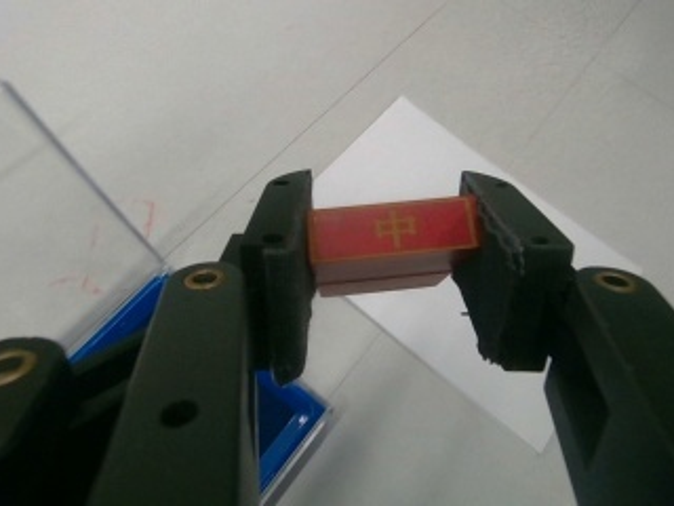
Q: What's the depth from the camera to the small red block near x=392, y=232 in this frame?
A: 0.097 meters
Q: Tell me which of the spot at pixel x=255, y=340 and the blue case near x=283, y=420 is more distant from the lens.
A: the blue case near x=283, y=420
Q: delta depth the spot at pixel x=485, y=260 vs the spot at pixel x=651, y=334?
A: 0.031 meters
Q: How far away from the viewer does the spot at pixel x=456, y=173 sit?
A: 0.229 meters
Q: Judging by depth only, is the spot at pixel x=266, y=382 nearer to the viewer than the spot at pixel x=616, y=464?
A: no
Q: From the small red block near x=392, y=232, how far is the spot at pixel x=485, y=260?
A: 0.020 meters
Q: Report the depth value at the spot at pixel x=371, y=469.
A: 0.172 meters
